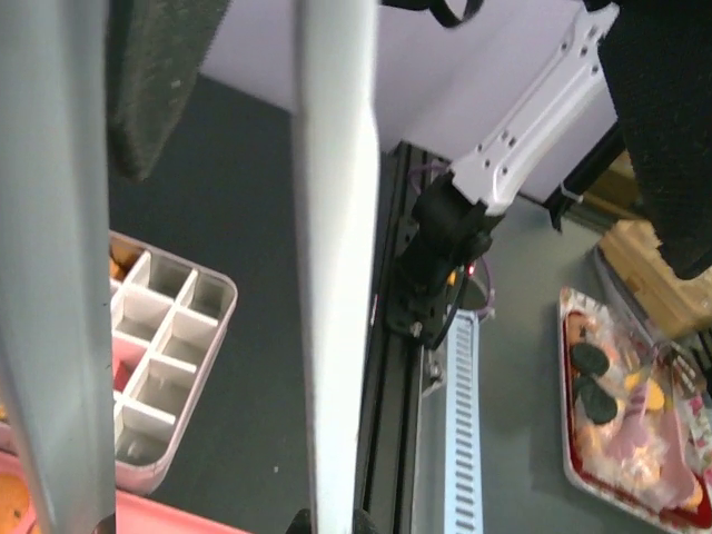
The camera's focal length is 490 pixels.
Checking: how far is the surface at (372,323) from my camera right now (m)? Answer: About 0.54 m
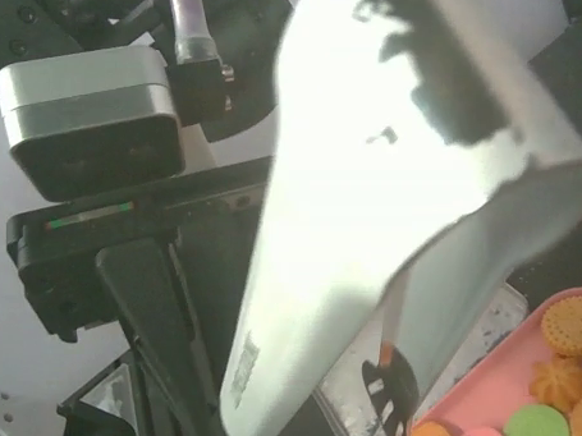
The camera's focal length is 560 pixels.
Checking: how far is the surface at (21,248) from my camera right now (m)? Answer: About 0.19 m
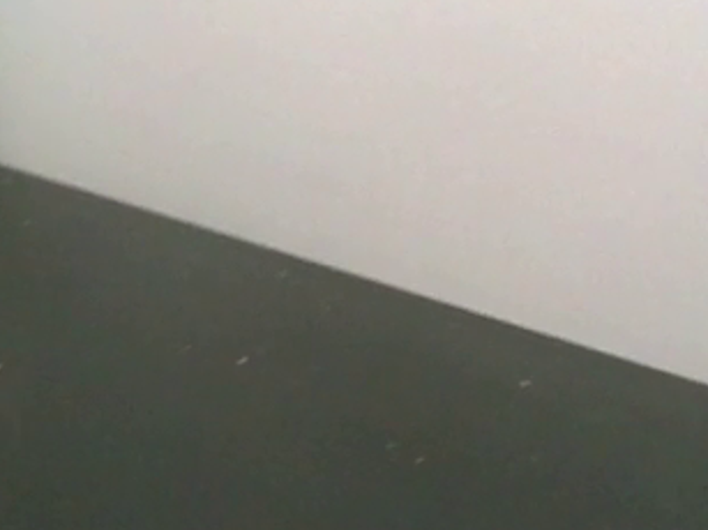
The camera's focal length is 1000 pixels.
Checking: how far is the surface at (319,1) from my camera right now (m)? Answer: About 0.62 m
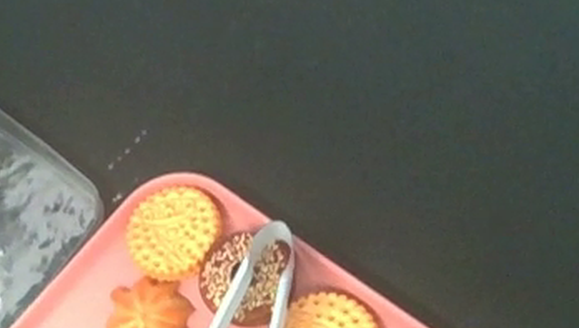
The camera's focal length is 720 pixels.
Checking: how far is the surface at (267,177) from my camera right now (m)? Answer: About 0.37 m
